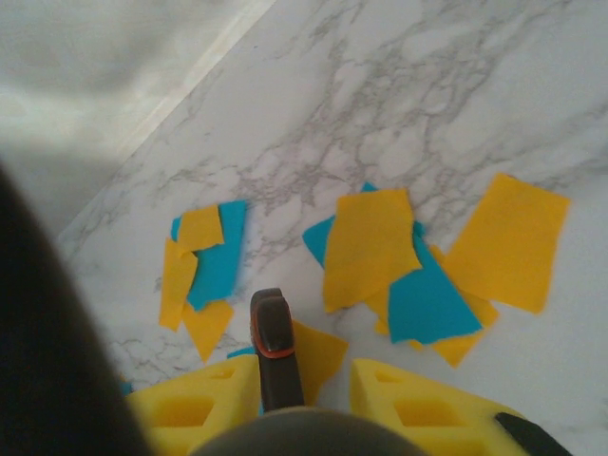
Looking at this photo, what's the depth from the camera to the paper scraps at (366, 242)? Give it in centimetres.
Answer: 22.6 cm
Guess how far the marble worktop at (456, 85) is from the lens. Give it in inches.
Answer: 8.4 in
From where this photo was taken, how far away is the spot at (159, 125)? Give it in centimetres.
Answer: 39.8 cm
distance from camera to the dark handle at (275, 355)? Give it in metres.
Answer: 0.152 m
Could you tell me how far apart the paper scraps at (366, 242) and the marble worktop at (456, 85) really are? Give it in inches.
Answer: 4.1 in
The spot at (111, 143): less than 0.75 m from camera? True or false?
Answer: True
